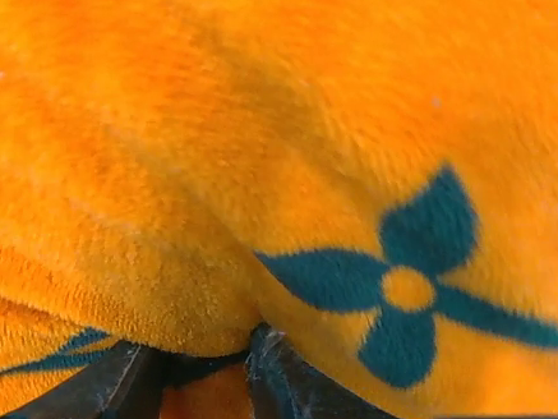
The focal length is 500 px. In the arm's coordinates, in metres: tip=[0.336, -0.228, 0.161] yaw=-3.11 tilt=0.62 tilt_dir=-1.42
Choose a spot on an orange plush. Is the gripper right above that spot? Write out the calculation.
Orange plush: at (197, 213)
Spot straight below the gripper: (206, 331)
Gap right in the picture ~ 0.000 m
Gap up in the picture ~ 0.038 m
Picture right, in the arm's axes = (cos(yaw), sin(yaw)) = (cos(-3.11), sin(-3.11)) = (-1.000, -0.032)
Picture up, in the arm's axes = (-sin(yaw), cos(yaw)) = (0.032, -1.000)
Move = gap right * picture right + gap up * picture up = 0.000 * (-1.000, -0.032) + 0.038 * (0.032, -1.000) = (0.001, -0.038) m
New position = tip + move = (0.336, -0.228) + (0.001, -0.038) = (0.337, -0.266) m
Distance to move = sqrt(0.001**2 + (-0.038)**2) = 0.038 m
Lined up (within 0.02 m)? 0.038 >= 0.02, so no
